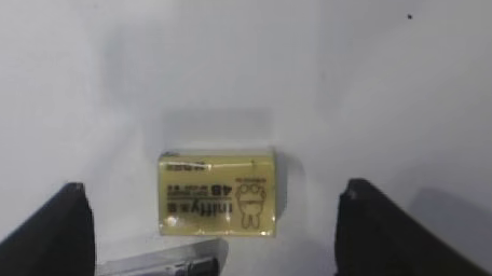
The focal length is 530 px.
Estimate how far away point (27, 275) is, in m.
0.08
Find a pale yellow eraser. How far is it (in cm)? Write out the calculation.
Location: (213, 192)
Edges: (159, 193), (275, 193)
Size in pixels = 275 − 159 = 116 px
Physical size ≈ 3.1 cm
Distance from the camera = focal length × physical size / size in pixels = 530 × 3.1 / 116 = 14.2 cm
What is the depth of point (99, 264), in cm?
15.9
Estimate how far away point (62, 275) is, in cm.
9.5
